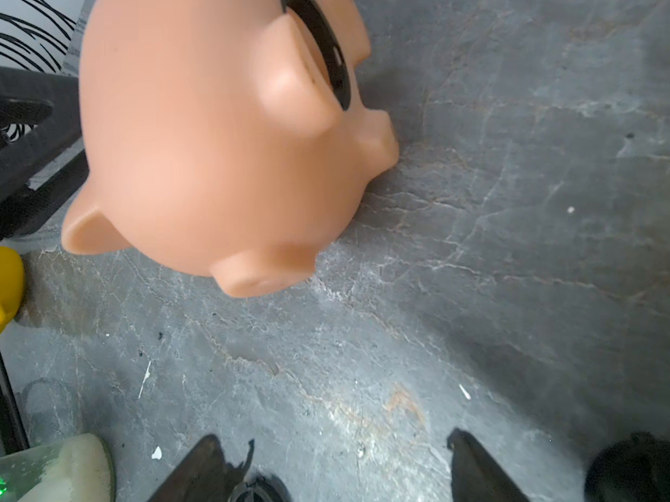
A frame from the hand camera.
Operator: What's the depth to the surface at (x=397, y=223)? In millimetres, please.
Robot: The camera is 160 millimetres from the surface at (x=397, y=223).
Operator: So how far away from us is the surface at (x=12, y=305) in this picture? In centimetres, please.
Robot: Looks like 35.9 centimetres.
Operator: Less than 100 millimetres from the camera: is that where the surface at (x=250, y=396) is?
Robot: nope
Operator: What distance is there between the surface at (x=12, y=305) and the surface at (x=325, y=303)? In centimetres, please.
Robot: Roughly 36.5 centimetres.
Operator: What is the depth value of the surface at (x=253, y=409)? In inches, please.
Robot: I'd say 7.6 inches.
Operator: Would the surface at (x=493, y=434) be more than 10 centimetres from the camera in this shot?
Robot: yep
